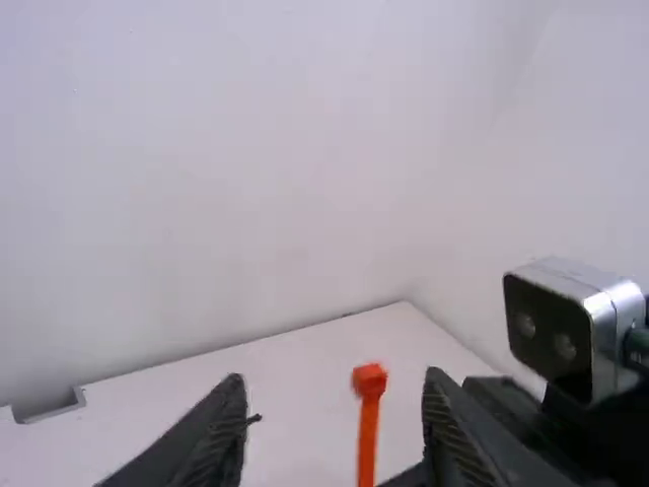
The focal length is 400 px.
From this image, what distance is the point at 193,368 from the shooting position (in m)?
0.573

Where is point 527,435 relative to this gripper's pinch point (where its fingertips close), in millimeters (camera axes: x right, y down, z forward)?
(74, 38, 55)

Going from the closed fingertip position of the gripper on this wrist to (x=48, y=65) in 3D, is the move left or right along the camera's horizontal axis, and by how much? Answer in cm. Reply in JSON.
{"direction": "left", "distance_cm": 23.6}

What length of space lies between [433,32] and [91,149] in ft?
1.676

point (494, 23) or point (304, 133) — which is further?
point (494, 23)

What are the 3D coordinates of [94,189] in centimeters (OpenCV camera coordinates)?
(-24.0, -5.9, 39.5)

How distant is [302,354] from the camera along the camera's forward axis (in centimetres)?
69.8

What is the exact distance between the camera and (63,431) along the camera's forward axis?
42.4 centimetres

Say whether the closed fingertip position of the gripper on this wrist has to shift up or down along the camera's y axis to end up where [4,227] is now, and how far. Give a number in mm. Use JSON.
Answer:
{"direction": "up", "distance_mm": 52}

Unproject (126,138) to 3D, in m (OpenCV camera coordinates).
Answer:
(-0.207, -0.109, 0.392)

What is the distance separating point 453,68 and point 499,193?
1.052 ft

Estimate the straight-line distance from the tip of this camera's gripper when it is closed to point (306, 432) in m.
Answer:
0.508

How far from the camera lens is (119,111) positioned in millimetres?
376

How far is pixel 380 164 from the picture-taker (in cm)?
69.3

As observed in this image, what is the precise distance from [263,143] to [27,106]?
24.2 centimetres

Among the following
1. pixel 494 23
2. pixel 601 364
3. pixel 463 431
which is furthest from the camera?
pixel 494 23

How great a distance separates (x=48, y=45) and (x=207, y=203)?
22.0 cm

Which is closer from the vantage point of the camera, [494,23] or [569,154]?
[494,23]

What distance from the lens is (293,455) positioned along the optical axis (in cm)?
50.9

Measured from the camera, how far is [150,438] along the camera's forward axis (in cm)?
45.5

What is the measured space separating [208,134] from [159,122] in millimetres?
56

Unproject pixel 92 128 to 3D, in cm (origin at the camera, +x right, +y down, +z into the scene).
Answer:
(-22.5, -11.2, 36.7)

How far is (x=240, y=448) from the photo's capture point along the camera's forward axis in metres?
0.088

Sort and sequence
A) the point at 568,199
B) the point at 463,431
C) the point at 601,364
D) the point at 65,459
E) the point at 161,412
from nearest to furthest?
the point at 463,431 < the point at 601,364 < the point at 65,459 < the point at 161,412 < the point at 568,199

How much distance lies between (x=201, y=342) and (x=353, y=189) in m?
0.349

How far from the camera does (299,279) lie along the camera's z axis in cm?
70.3

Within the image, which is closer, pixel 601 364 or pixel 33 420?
pixel 601 364
